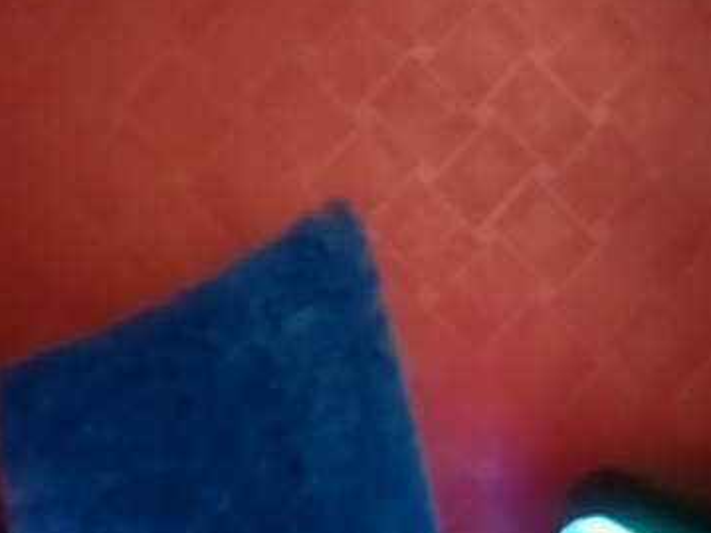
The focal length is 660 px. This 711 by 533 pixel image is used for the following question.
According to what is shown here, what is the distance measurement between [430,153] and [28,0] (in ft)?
0.17

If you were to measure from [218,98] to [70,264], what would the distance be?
0.086ft

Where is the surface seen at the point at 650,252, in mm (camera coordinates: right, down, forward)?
(39, -2, 87)

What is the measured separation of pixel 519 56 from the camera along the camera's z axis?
0.279 ft

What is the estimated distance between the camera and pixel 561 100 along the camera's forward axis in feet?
0.28

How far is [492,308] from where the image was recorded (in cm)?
8.3

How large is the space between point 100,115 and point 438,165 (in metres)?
0.04

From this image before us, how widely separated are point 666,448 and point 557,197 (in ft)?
0.12

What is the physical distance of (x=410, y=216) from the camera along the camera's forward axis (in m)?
0.08

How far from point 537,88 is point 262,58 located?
0.04 metres

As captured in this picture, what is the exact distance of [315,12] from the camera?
0.08 meters

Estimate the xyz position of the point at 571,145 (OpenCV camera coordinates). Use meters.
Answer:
(0.028, -0.016, 0.086)

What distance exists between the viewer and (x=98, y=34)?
76 millimetres

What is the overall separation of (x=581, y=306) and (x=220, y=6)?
2.30 inches

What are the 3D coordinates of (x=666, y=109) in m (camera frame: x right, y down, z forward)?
(0.041, -0.021, 0.089)

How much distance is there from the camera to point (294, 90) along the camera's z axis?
0.08m

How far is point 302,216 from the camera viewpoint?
0.258ft

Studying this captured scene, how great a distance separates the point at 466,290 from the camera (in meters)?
0.08
